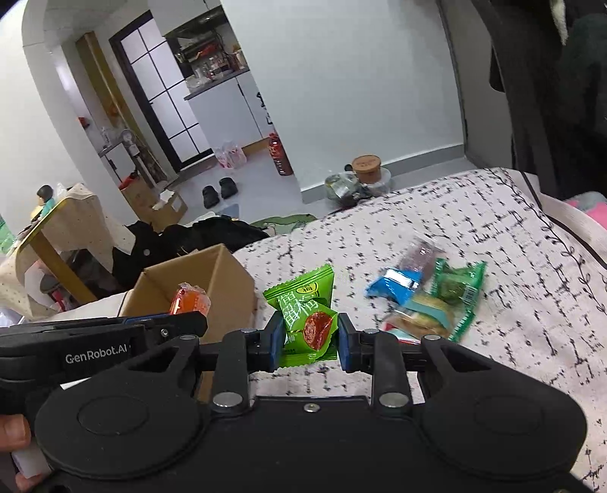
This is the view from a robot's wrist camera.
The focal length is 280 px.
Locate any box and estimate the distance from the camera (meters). (223,276), 0.31 metres
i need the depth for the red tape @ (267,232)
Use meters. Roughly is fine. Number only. no red tape in this image
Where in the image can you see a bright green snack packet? (304,306)
